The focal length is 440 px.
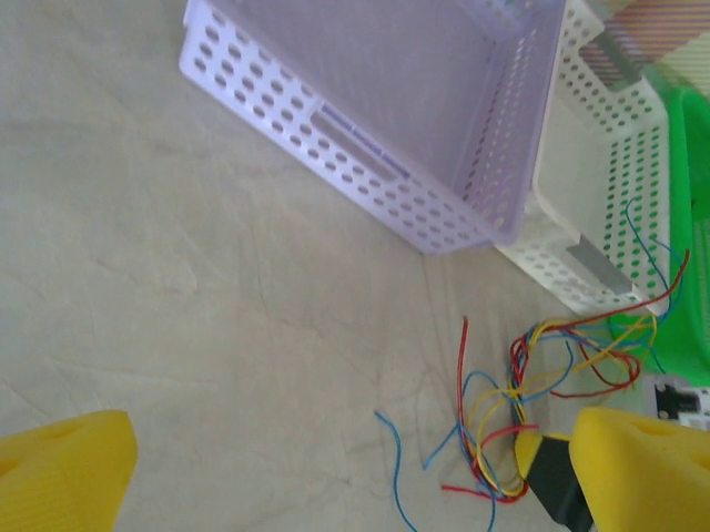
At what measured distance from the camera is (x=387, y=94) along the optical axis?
384 millimetres

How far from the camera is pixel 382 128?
14.59 inches

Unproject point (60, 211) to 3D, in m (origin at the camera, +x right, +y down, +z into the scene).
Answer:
(-0.155, -0.030, 0.231)

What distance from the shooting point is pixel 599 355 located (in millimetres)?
453

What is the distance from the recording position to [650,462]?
70 millimetres

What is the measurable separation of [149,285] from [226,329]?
2.03 inches

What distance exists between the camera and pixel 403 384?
326 millimetres

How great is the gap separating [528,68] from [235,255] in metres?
0.341

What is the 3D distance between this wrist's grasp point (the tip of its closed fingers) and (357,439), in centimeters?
21.9

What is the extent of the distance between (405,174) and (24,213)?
0.212 metres

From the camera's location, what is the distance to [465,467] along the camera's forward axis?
341 millimetres

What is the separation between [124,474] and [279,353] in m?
0.190

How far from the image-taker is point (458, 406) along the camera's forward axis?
349mm

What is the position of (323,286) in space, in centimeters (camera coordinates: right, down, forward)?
(-1.8, 1.3, 30.8)

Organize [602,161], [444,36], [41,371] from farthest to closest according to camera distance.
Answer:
[602,161] > [444,36] > [41,371]

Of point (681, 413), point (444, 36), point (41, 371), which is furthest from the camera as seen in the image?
point (444, 36)

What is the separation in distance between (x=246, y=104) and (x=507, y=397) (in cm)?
31.7

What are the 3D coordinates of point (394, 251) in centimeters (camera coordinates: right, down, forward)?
(3.7, -1.3, 35.0)

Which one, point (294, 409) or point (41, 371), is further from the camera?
point (294, 409)

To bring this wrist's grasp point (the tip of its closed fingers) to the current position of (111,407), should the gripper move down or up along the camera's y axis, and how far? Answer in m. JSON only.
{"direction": "down", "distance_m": 0.038}

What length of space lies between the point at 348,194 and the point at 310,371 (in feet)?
0.437

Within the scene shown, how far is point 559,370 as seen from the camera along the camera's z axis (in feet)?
1.414

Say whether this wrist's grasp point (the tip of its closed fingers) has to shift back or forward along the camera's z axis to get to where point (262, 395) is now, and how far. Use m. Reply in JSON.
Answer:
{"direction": "forward", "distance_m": 0.175}

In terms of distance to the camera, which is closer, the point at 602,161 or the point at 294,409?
the point at 294,409

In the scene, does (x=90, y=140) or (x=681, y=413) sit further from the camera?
(x=681, y=413)

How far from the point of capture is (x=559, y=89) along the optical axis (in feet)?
1.766

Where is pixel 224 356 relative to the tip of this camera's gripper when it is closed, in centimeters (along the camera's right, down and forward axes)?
(-7.5, 1.8, 16.8)
